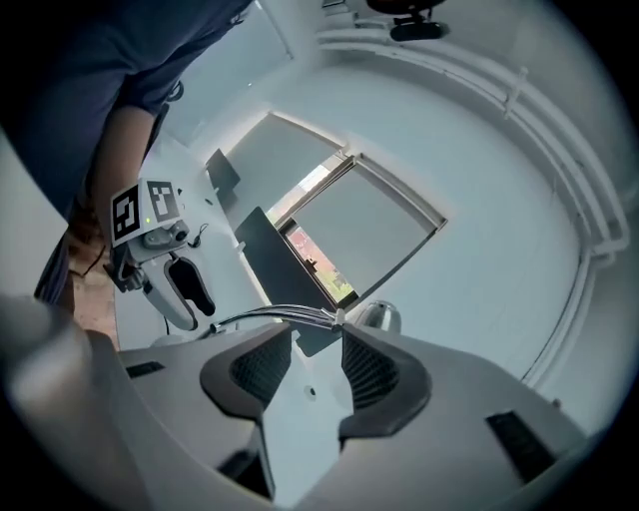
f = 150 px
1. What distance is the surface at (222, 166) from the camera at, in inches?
The depth is 42.5 inches.
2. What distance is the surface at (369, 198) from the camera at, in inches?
The depth is 35.5 inches.
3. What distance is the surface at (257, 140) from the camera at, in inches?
The depth is 51.2 inches.
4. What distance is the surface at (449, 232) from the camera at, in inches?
The depth is 22.0 inches.
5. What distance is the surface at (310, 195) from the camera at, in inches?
The depth is 41.0 inches.
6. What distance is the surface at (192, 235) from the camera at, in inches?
The depth is 21.9 inches.
